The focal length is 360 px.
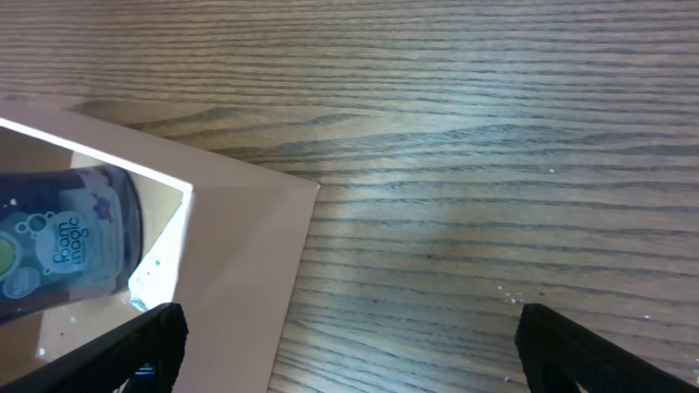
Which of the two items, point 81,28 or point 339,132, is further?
point 81,28

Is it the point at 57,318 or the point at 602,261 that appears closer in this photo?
the point at 602,261

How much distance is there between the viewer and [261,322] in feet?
0.580

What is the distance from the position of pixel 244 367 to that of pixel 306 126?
13.0cm

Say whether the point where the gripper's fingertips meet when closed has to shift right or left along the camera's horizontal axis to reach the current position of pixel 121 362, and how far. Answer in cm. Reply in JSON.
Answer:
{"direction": "left", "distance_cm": 4.5}

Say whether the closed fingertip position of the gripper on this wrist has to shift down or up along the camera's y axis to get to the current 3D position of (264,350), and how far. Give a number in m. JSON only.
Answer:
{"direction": "down", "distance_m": 0.050}

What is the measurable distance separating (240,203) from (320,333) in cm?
10.8

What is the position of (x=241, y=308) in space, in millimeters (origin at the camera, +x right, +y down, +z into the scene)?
(-45, 49, 154)

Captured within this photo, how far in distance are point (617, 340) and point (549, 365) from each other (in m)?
0.119

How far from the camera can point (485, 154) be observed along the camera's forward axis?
0.177 metres

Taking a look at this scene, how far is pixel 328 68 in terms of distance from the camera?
198 millimetres

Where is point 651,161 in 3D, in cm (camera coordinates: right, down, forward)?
(13.8, -1.5, 15.8)

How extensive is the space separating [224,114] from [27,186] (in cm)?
10.8

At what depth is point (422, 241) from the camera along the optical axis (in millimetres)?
187

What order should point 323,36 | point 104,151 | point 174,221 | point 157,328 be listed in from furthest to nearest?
point 174,221
point 323,36
point 104,151
point 157,328

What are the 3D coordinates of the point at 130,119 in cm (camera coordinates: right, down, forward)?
(-14.5, -5.1, 23.7)

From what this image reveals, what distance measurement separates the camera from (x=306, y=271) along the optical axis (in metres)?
0.205

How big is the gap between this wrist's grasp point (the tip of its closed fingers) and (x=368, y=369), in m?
0.120

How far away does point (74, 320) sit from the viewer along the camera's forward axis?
25.2 cm

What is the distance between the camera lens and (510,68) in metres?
0.173

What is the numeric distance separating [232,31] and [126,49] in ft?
0.272

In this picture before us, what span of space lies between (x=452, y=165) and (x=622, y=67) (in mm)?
86

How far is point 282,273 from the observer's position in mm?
185

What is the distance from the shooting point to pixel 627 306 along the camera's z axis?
16.2 centimetres

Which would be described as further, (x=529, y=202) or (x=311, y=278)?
(x=311, y=278)

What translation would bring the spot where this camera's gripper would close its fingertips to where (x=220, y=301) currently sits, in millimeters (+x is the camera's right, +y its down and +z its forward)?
(-48, 6, 41)

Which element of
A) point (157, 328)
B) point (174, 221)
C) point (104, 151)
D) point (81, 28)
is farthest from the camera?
point (81, 28)
